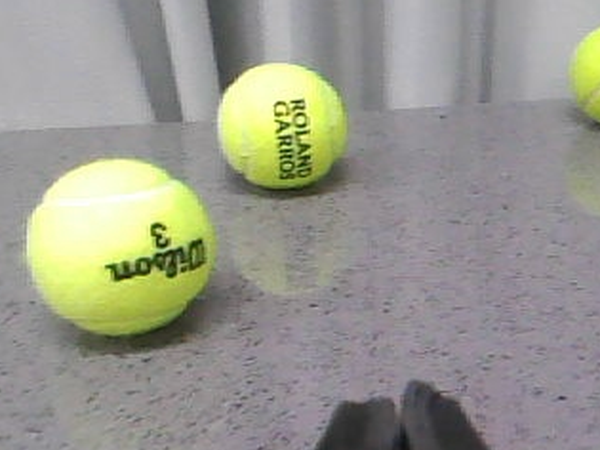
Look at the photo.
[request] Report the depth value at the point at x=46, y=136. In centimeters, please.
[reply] 61.8 cm
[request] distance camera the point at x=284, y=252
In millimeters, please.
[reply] 439 mm
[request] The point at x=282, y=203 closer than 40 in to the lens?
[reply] yes
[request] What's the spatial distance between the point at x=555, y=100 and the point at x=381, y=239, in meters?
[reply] 0.261 m
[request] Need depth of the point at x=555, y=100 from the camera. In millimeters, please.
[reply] 645 mm
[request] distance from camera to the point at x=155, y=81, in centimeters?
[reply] 63.6 cm
